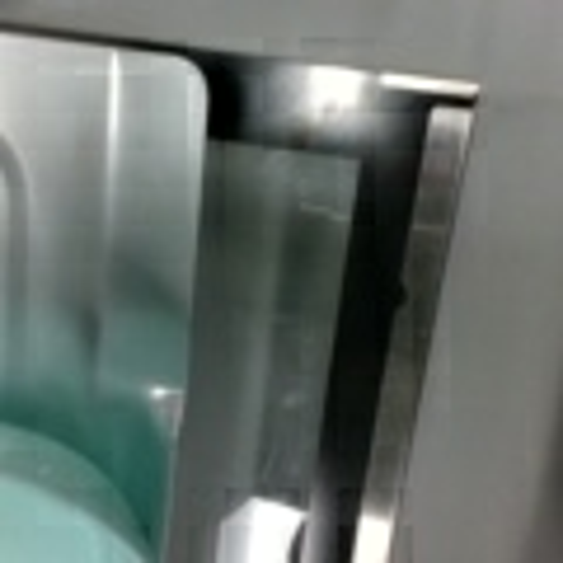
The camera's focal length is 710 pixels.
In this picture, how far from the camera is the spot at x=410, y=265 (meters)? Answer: 0.213
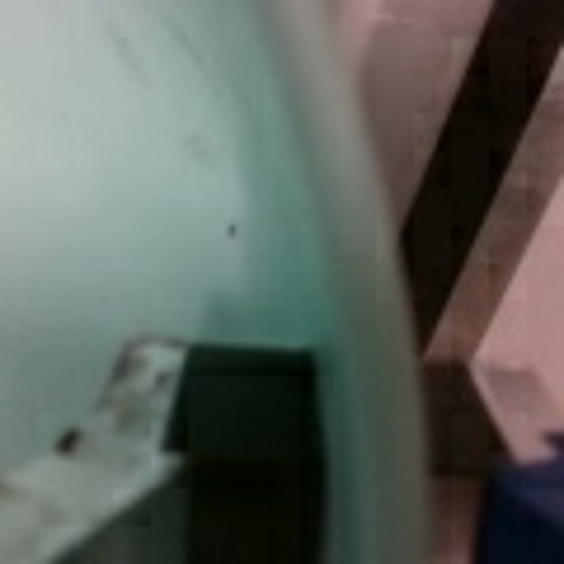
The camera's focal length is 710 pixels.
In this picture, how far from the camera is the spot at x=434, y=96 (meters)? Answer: 0.173
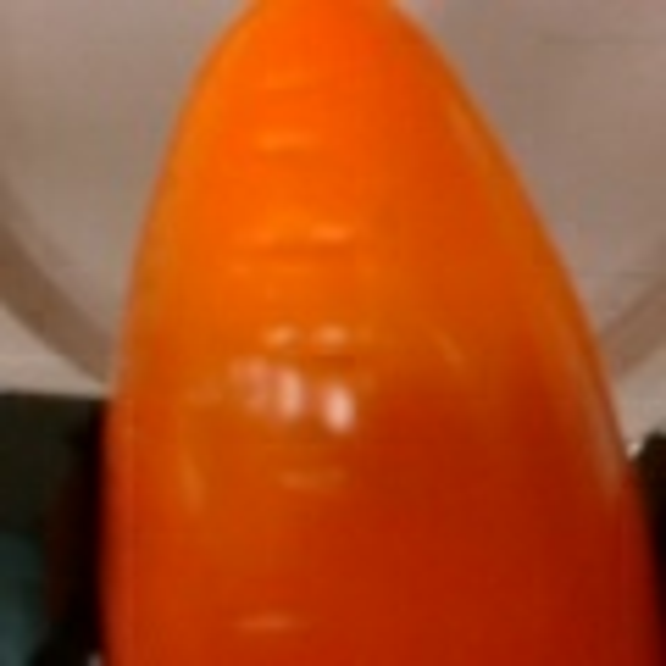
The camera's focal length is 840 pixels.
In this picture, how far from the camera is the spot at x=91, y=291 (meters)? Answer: 0.123
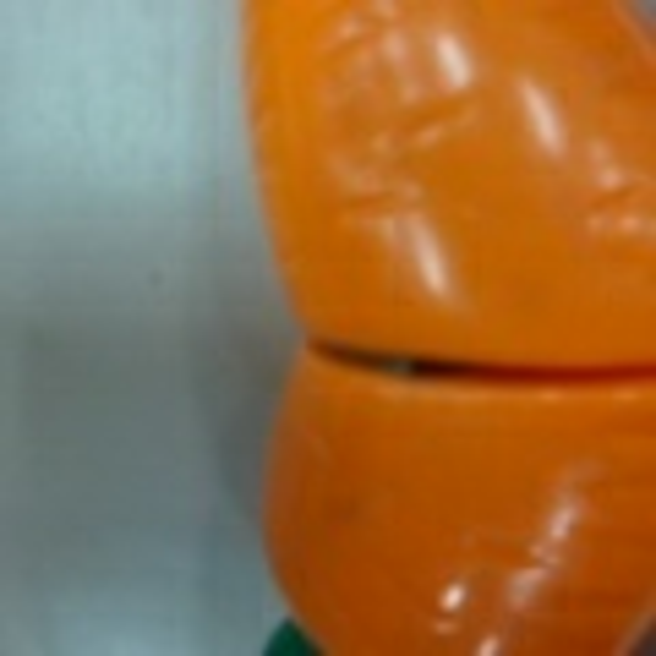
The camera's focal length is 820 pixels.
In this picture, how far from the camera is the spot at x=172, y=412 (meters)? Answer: 0.085
